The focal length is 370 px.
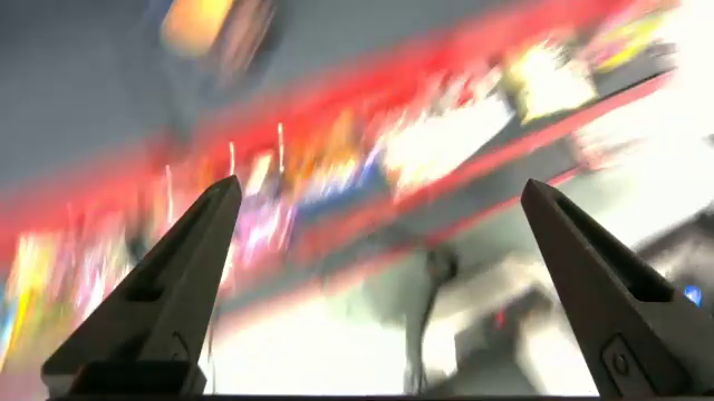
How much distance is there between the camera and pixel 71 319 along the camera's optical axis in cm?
65.0

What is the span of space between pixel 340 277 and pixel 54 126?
90.9 cm

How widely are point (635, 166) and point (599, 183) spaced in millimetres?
145

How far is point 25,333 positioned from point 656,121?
1.795 m

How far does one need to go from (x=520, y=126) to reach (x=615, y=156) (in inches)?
26.79

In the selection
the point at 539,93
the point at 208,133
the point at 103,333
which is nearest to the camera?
the point at 103,333

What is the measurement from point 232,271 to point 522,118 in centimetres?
63.8

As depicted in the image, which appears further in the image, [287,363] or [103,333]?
[287,363]

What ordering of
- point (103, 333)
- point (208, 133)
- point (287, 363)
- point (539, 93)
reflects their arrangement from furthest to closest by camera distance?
point (287, 363)
point (539, 93)
point (208, 133)
point (103, 333)

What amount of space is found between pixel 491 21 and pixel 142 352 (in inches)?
13.18

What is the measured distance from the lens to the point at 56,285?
2.148 feet

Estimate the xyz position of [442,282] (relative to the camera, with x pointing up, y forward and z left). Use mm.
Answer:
(-231, 1159, -273)

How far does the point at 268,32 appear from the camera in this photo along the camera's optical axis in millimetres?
275

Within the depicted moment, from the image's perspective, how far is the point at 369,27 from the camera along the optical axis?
0.996 ft

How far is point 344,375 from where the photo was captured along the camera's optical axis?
1120 millimetres

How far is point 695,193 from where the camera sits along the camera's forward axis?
1216 mm

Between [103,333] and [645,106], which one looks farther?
[645,106]

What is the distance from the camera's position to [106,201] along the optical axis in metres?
0.305

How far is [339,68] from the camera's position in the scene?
29.3 centimetres

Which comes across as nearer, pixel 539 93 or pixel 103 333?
pixel 103 333

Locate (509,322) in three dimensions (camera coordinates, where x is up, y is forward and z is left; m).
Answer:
(-0.289, 0.934, -0.393)

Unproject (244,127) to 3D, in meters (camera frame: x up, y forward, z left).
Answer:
(0.067, 0.295, 0.090)

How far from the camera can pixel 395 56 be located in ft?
0.967
